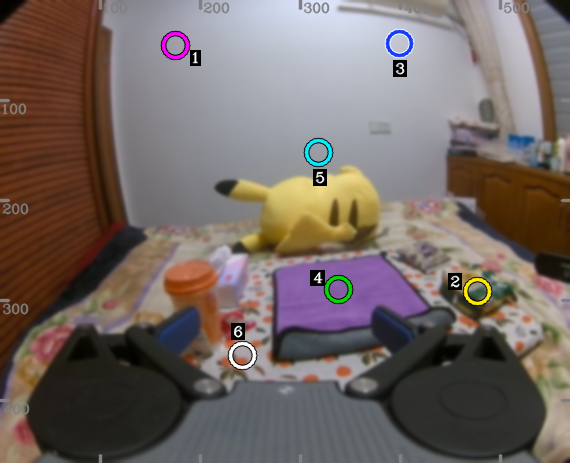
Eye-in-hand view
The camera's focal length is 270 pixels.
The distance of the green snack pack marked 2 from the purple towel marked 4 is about 29.7 centimetres.
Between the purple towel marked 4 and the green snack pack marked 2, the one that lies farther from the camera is the purple towel.
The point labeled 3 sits 149.5 centimetres from the camera.
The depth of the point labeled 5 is 181.7 centimetres.
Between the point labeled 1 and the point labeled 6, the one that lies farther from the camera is the point labeled 1.
